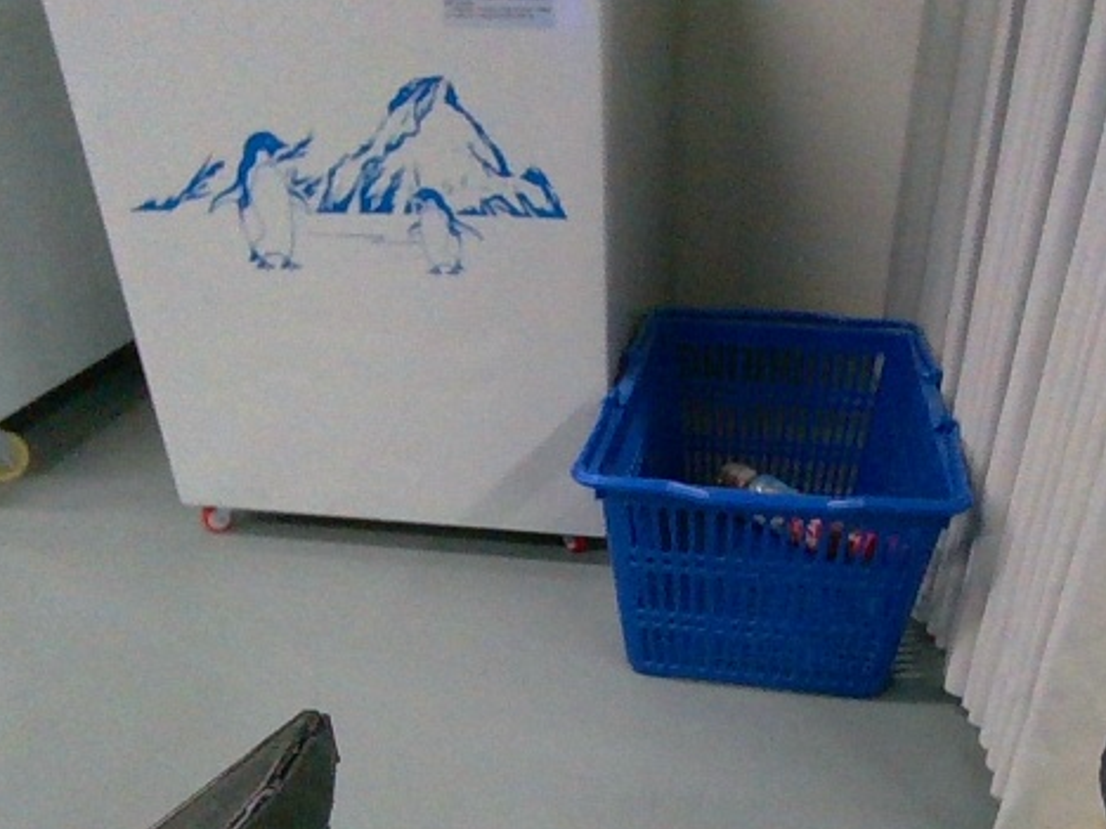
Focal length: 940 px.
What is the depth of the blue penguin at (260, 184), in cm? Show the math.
True size ≈ 12.0 cm
Edge pixels: (249, 259), (269, 133)
Apparent size = √((269 − 249)² + (259 − 133)²) = 128 px
Distance from the camera = focal length × true size ÷ apparent size = 940 × 12.0 ÷ 128 = 88.1 cm
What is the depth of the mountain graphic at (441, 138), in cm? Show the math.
True size ≈ 9.5 cm
Edge pixels: (440, 194), (443, 79)
Apparent size = √((443 − 440)² + (194 − 79)²) = 115 px
Distance from the camera = focal length × true size ÷ apparent size = 940 × 9.5 ÷ 115 = 77.7 cm
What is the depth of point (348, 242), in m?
0.882
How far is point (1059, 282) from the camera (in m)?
0.656
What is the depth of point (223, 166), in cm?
85.9
